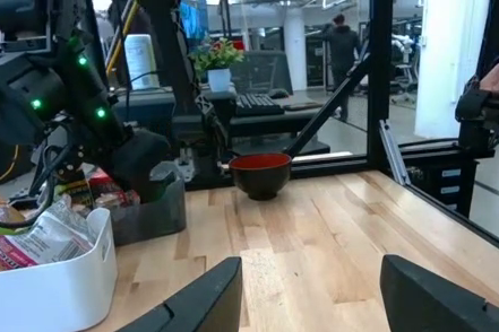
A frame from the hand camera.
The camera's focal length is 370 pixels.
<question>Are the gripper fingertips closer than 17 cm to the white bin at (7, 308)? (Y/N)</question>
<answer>N.</answer>
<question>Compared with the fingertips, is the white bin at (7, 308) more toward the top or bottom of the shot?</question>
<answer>Bottom.</answer>
